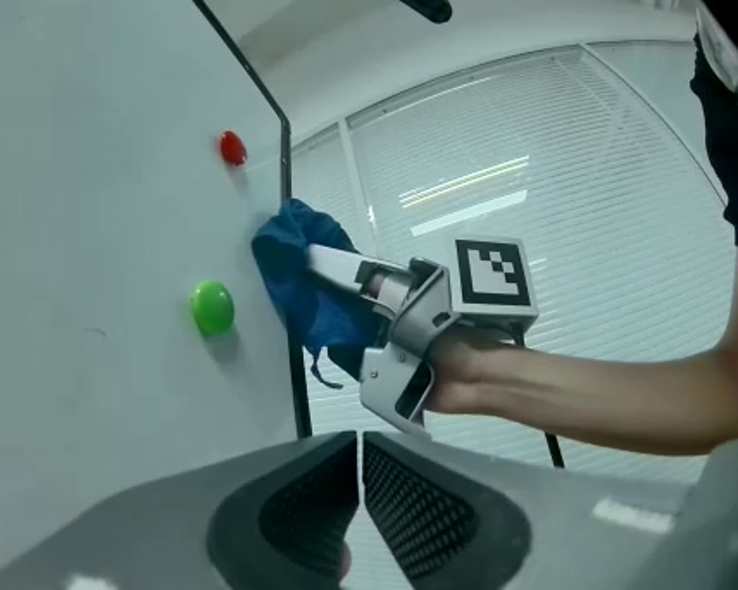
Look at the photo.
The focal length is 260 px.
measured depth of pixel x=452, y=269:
0.171 m
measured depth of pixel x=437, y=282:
0.177 m
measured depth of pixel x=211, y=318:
0.128 m
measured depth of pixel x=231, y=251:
0.171 m
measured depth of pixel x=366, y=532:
0.536 m
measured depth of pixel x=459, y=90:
0.818 m
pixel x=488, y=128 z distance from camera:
0.737 m
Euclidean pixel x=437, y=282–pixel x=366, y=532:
0.724 m
